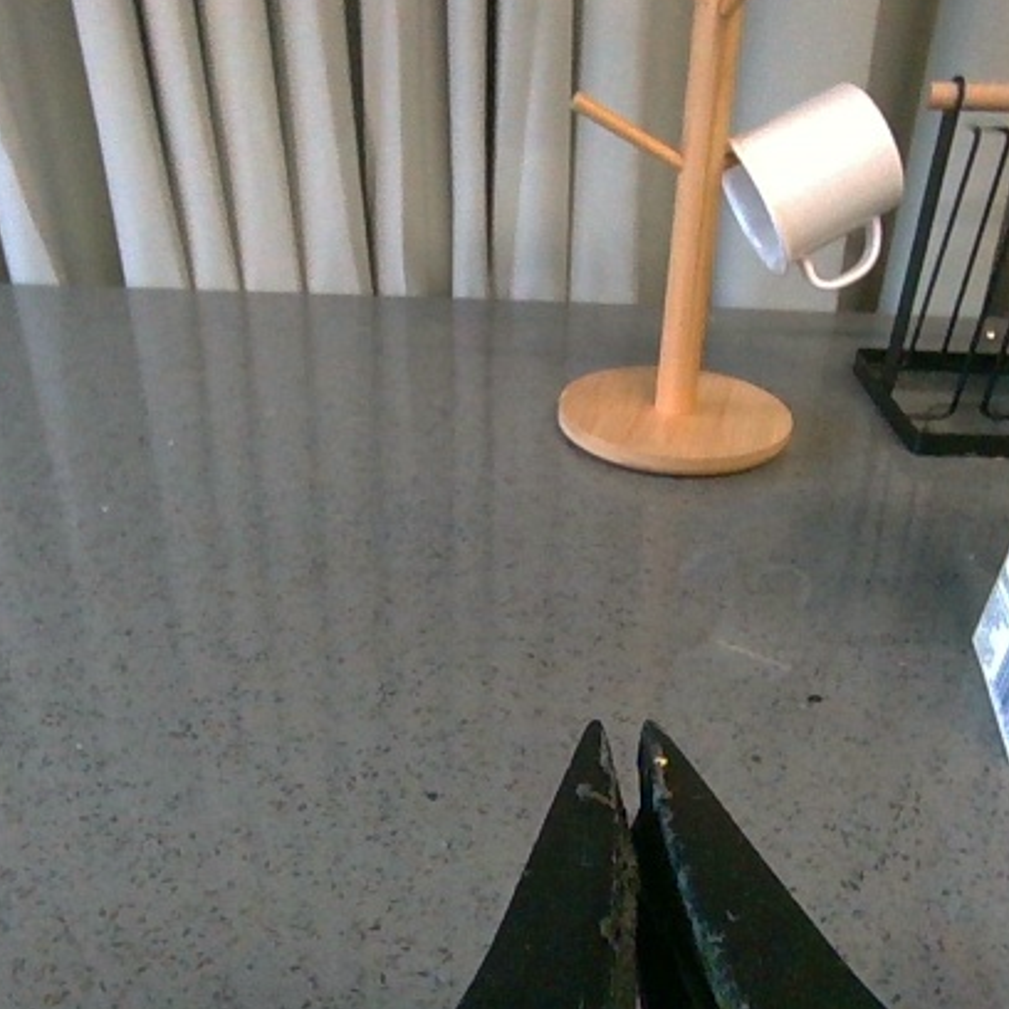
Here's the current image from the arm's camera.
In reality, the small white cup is 8 cm wide.
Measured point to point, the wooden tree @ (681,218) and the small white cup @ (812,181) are 6 cm apart.
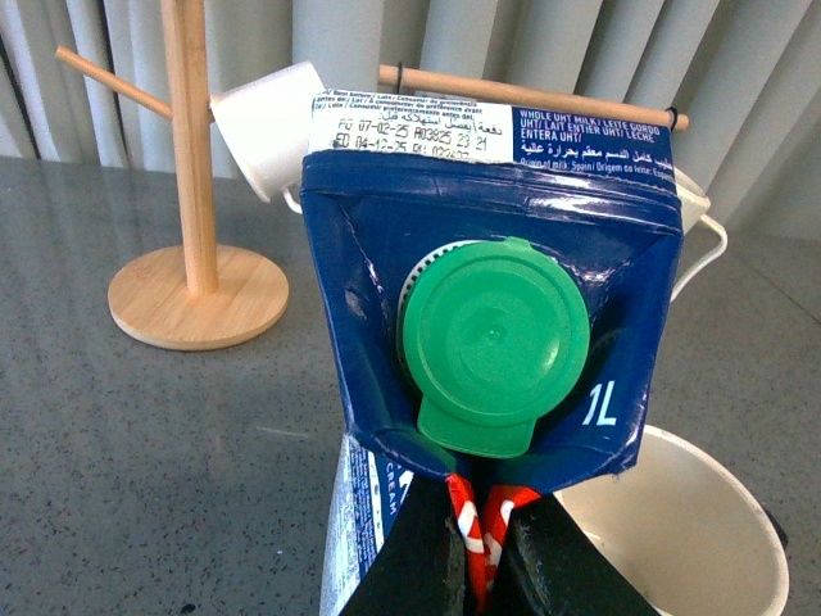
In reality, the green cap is 3 cm wide.
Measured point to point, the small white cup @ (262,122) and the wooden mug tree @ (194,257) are 12 cm apart.
